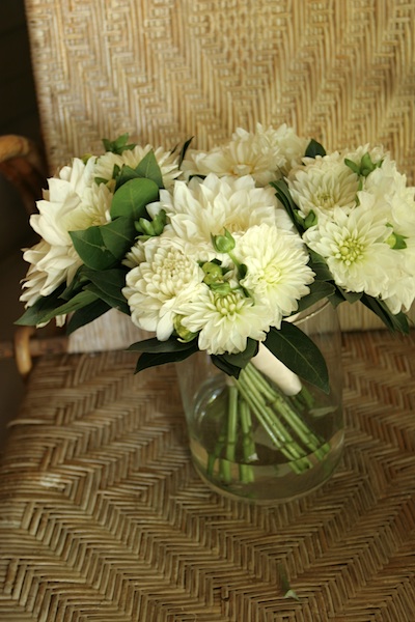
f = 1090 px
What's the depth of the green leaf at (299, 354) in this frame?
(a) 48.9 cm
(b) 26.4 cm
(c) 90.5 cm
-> (c)
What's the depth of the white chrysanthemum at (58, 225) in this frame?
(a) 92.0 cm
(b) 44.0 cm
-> (a)
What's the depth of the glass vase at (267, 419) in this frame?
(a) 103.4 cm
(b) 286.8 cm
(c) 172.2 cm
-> (a)
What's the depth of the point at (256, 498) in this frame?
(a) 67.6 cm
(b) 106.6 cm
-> (b)
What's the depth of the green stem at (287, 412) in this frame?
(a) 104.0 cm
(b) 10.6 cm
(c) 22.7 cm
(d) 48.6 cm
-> (a)
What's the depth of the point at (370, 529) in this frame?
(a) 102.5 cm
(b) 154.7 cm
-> (a)
